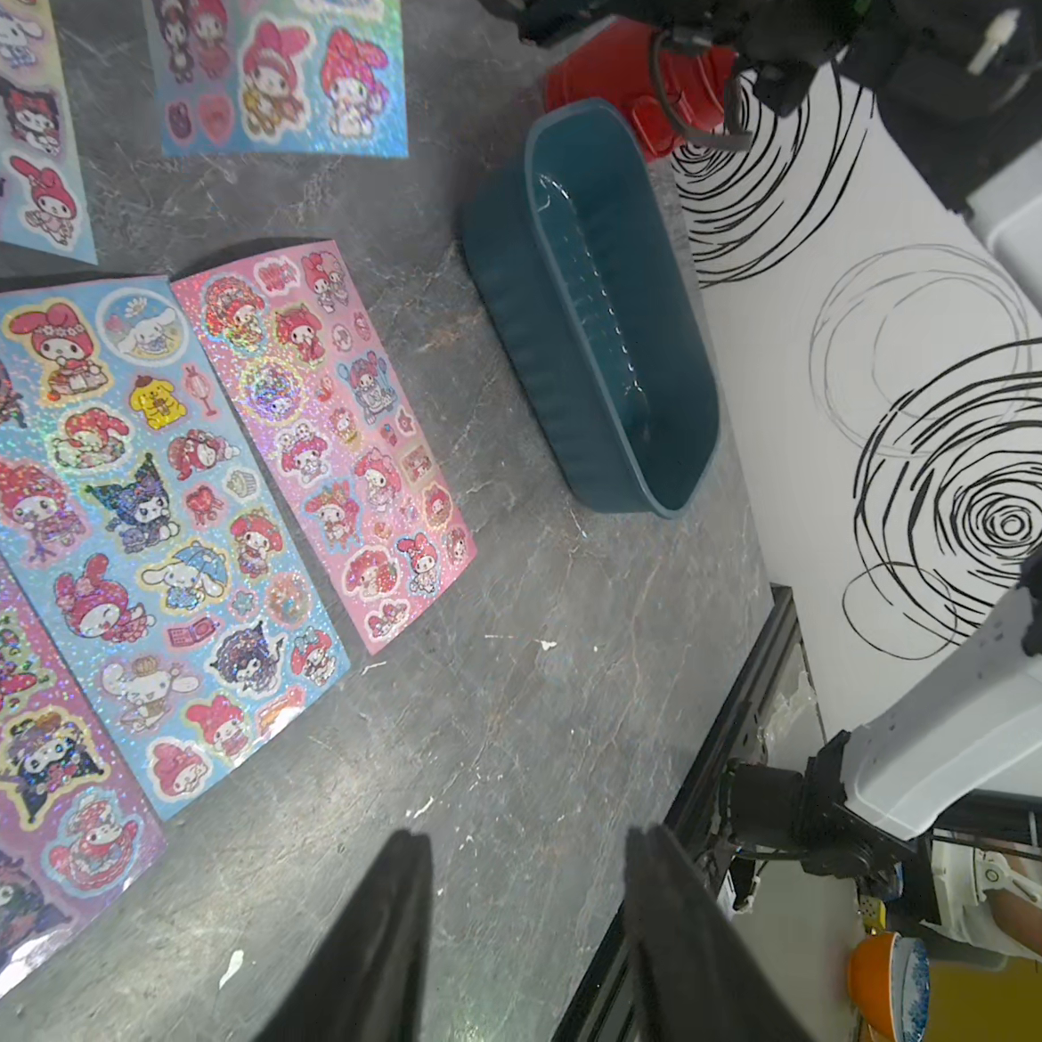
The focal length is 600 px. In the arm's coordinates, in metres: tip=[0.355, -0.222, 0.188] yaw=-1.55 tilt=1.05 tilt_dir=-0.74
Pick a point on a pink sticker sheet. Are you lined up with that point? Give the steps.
Pink sticker sheet: at (279, 316)
Going straight down, the gripper lands at: (131, 746)
Error right in the image ≈ 0.034 m
Error up in the image ≈ 0.163 m
Image right, in the arm's axes = (cos(yaw), sin(yaw)) = (cos(-1.55), sin(-1.55)) = (0.021, -1.000)
Image up, in the arm's axes = (-sin(yaw), cos(yaw)) = (1.000, 0.021)
Move = error right × image right + error up × image up = 0.034 × (0.021, -1.000) + 0.163 × (1.000, 0.021) = (0.164, -0.031) m
Goal = tip + move = (0.355, -0.222) + (0.164, -0.031) = (0.519, -0.253) m
Distance to move = √(0.164² + (-0.031)²) = 0.167 m
Lined up (within 0.02 m)? 0.167 ≥ 0.02, so no
